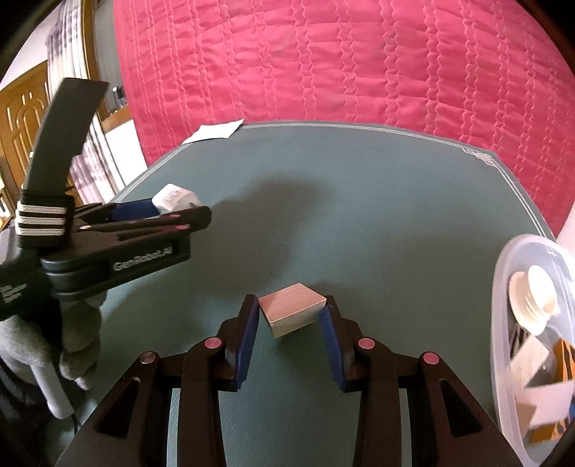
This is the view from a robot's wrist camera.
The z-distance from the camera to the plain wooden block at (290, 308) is 10.5 centimetres.
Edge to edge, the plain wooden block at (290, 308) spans 3.1 centimetres.
